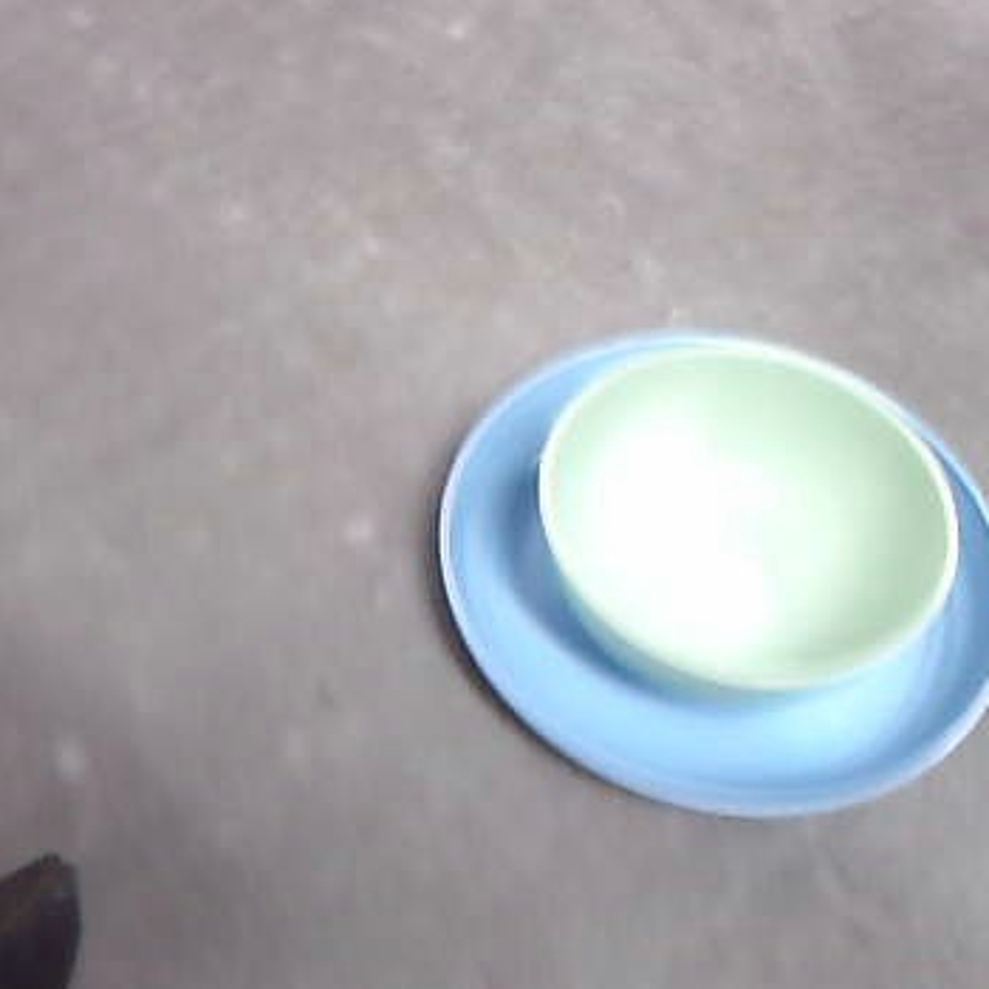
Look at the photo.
To be in line with the green bowl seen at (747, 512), the fingertips should slide 7 cm to the right.
The lateral offset of the blue plate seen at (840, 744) from the gripper fingertips is 9 cm to the right.
For the fingertips to be even with the green bowl, the arm must advance 36 cm.
In the pointing direction, the distance still to close between the jaws and the blue plate is 28 cm.
